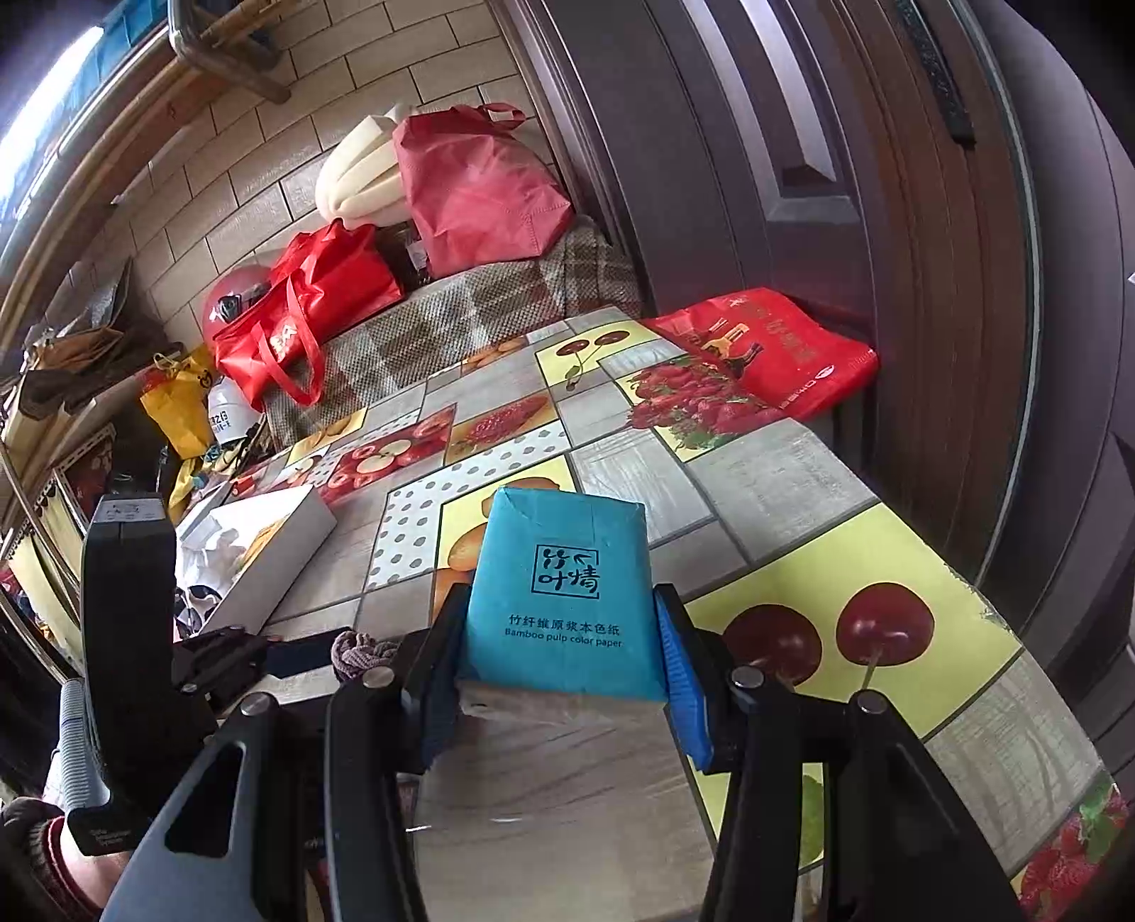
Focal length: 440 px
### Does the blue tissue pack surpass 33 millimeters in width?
yep

